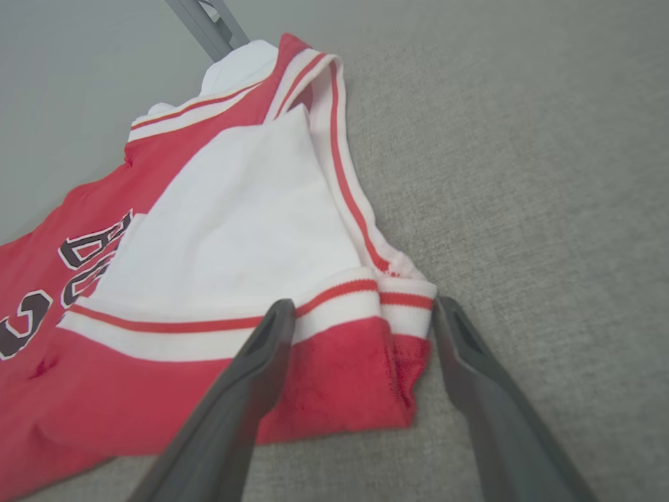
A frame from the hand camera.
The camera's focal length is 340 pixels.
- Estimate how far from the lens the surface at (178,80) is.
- 24.6 in.
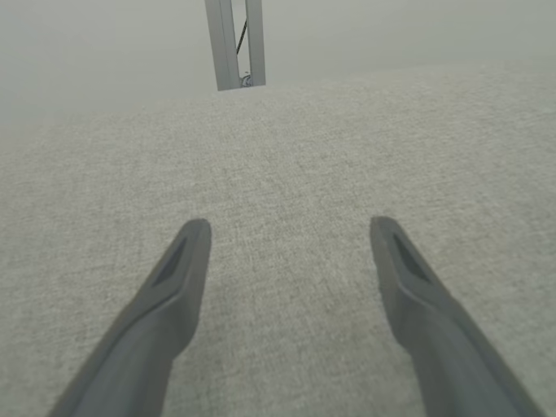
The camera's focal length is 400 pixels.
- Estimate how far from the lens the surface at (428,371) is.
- 2.8 in.
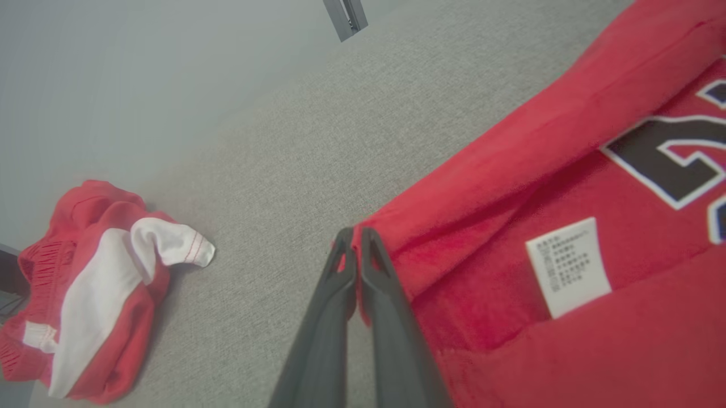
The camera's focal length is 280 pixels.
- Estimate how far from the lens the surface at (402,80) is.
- 8.6 in.
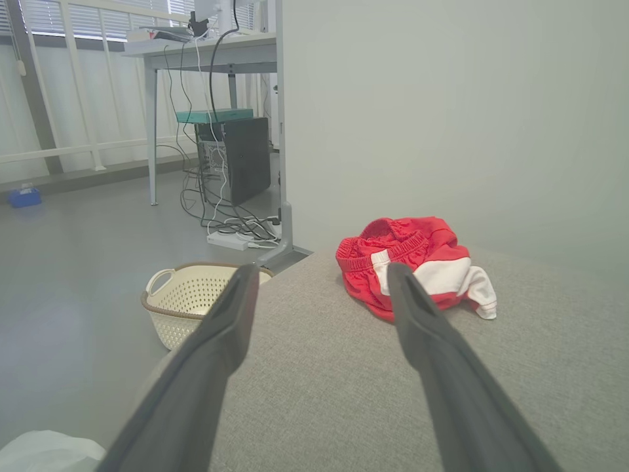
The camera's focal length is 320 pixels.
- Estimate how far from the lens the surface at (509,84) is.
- 25.4 in.
